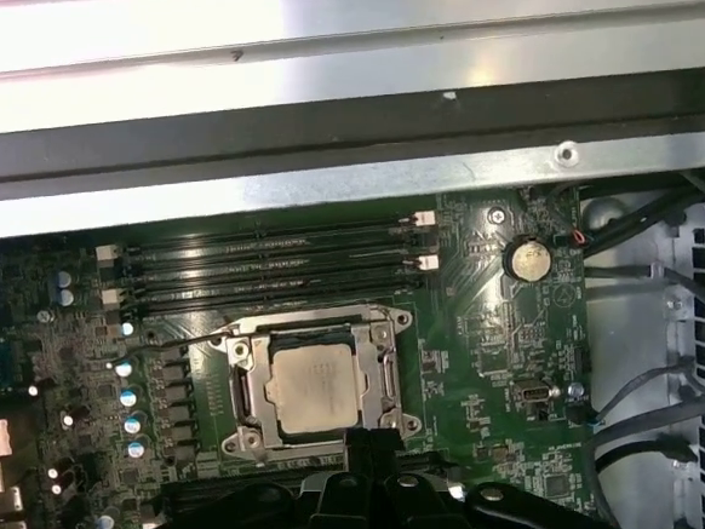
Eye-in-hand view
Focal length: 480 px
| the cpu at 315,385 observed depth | 23.9 centimetres |
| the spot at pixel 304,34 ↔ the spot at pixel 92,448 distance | 24.7 centimetres |
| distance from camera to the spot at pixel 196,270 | 23.7 centimetres |
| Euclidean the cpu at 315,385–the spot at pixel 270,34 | 18.9 centimetres |
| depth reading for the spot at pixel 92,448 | 24.2 centimetres |
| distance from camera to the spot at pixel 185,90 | 26.1 centimetres |
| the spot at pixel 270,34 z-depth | 26.0 centimetres |
